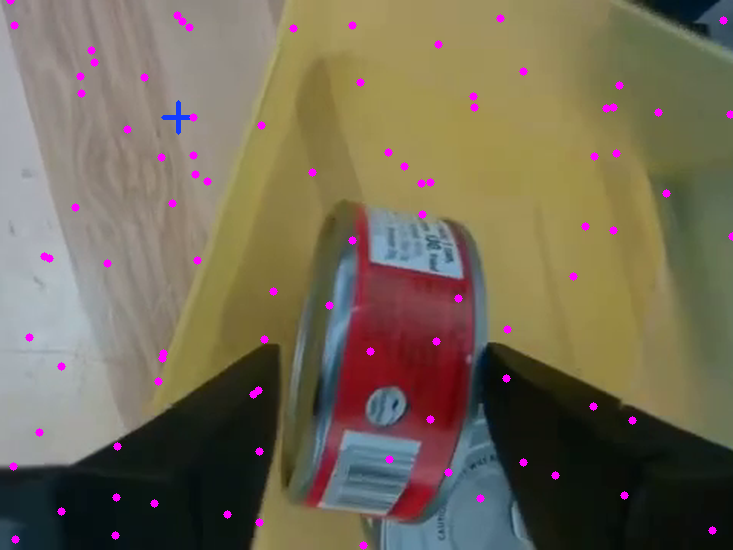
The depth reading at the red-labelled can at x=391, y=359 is 3.7 in.
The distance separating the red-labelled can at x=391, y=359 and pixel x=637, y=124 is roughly 6.0 in.
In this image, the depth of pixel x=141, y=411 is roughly 6.6 in.
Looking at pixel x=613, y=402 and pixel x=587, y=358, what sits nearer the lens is pixel x=613, y=402.
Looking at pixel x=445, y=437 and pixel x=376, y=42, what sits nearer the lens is pixel x=445, y=437.
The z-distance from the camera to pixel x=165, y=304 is 6.7 in.
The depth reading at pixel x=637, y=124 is 7.4 in.
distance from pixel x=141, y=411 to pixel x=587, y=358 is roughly 6.8 in
